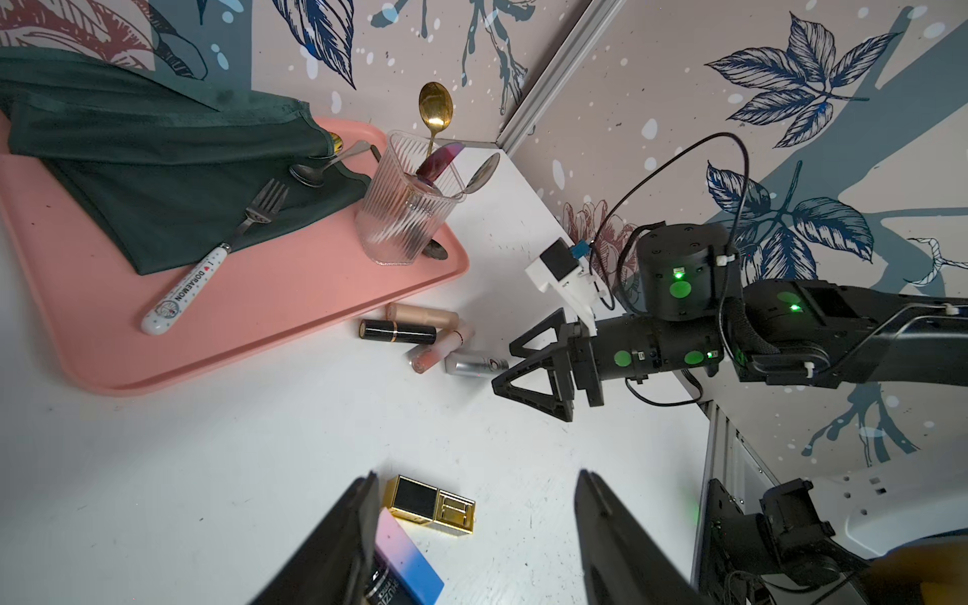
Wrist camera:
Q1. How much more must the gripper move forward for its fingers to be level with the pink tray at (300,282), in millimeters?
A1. 236 mm

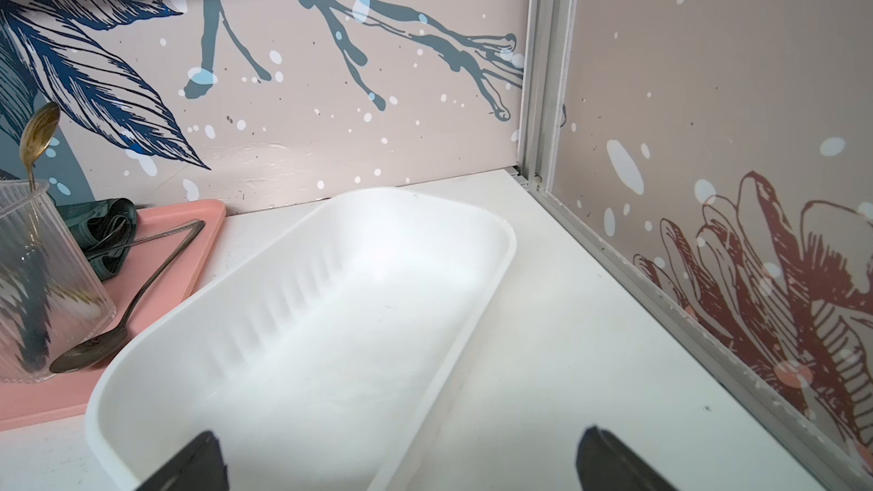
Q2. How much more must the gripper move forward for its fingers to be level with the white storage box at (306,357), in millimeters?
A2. 144 mm

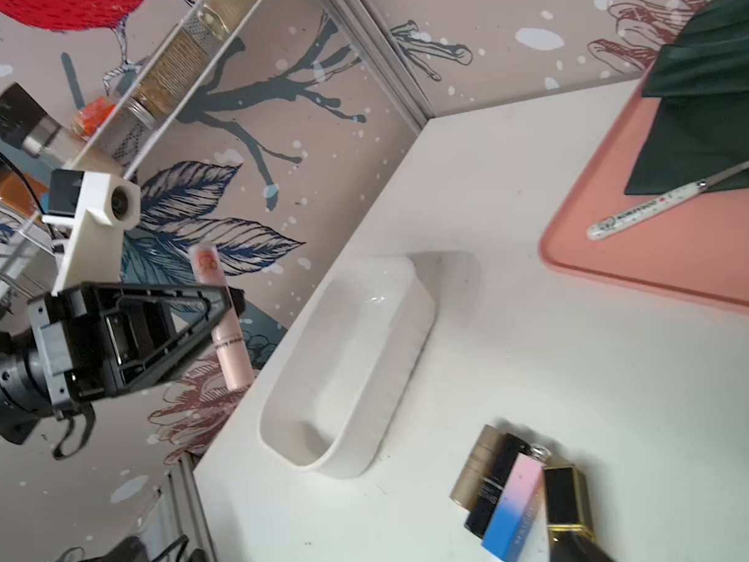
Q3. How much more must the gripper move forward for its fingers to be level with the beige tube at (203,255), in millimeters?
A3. 200 mm

